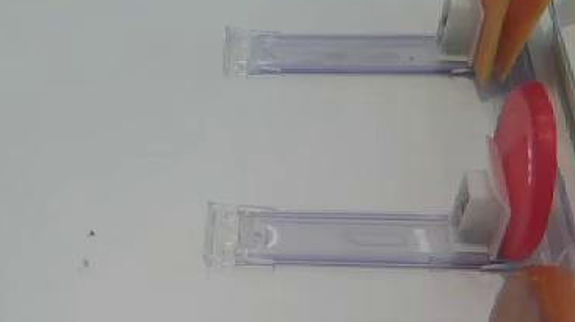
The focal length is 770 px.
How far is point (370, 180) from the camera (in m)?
0.428
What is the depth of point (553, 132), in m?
0.328
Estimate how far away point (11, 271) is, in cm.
39.7
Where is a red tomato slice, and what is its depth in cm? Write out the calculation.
Location: (527, 125)
Endpoints: (523, 85), (529, 255)
Span in pixels = √((529 - 523)² + (255 - 85)²) = 170 px
Actual span ≈ 7.7 cm
Distance = focal length · actual span / span in pixels = 770 · 7.7 / 170 = 34.9 cm
